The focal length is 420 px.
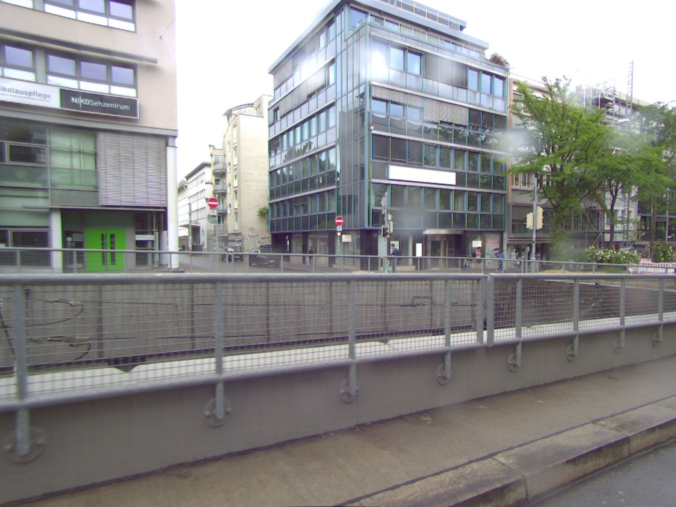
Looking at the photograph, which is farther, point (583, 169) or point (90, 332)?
point (583, 169)

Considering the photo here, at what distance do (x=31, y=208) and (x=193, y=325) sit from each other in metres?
13.6

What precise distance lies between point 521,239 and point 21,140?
36082mm

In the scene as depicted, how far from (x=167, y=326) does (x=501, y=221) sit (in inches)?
1237

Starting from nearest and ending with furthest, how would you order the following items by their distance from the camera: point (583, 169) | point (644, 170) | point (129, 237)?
1. point (129, 237)
2. point (583, 169)
3. point (644, 170)

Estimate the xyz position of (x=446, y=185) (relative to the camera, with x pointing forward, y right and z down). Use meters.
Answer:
(31.52, 8.22, -4.92)

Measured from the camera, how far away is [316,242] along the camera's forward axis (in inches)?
1397

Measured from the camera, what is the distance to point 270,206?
4343 cm

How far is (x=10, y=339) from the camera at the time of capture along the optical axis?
8.40m

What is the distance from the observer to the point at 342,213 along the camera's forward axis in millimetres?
26915

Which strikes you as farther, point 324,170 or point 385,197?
point 324,170

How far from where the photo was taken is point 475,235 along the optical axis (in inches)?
1380

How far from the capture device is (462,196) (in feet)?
108

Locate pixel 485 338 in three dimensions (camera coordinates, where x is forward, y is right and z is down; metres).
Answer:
(16.24, 5.74, 3.18)

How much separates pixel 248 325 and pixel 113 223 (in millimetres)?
14245

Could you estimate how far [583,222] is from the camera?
40.4 metres

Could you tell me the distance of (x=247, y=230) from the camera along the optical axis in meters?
53.8

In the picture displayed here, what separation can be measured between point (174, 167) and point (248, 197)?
108 feet

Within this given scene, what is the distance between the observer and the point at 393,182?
29.1 meters

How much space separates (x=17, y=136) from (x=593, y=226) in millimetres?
44093

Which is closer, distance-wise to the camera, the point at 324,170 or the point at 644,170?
the point at 324,170

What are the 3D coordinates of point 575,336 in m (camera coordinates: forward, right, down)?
(4.82, 2.74, 0.92)

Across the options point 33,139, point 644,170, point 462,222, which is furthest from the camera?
point 644,170
